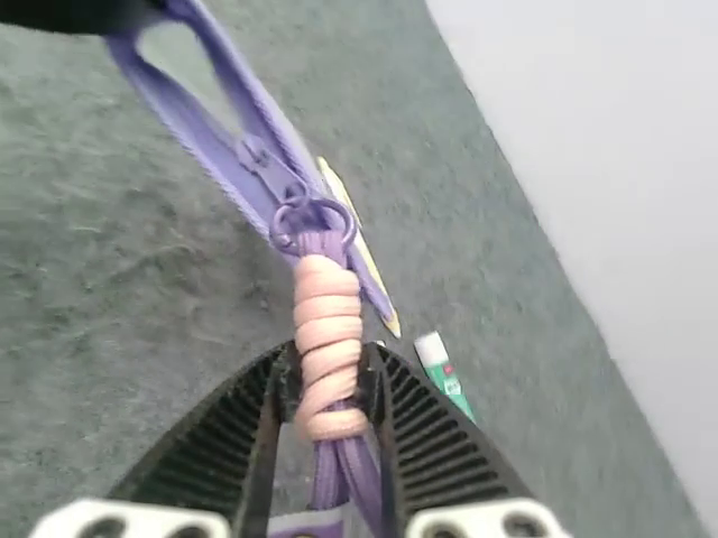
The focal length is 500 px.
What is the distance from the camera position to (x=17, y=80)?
27.6 centimetres

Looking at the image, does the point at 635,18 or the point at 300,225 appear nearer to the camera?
the point at 300,225

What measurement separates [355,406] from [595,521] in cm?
36.5

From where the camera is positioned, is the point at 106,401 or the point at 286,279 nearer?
the point at 106,401

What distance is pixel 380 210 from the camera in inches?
15.11

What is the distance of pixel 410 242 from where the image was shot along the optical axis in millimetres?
389

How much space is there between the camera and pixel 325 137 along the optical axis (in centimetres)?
37.9

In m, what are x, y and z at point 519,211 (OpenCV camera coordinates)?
(0.140, -0.054, 0.471)

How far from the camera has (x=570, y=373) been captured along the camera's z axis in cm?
43.6

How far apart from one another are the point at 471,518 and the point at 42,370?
0.238 meters

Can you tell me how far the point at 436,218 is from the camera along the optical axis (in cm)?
41.3

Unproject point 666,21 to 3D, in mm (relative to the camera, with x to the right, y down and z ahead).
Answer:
(235, -196, 399)

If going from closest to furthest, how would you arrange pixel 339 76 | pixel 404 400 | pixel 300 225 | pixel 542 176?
1. pixel 404 400
2. pixel 300 225
3. pixel 339 76
4. pixel 542 176

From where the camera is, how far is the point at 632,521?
0.417m

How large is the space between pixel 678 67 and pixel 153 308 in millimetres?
428

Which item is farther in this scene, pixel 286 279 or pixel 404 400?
pixel 286 279

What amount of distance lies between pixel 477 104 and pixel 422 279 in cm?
20.9

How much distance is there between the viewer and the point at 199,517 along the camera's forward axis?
7.2 cm

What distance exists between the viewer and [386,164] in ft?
1.322

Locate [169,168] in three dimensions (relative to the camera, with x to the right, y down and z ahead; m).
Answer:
(-0.120, -0.061, 0.306)

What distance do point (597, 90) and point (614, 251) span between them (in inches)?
5.96

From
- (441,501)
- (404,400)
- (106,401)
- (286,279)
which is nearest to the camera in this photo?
(441,501)

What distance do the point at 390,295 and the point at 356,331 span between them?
0.238m
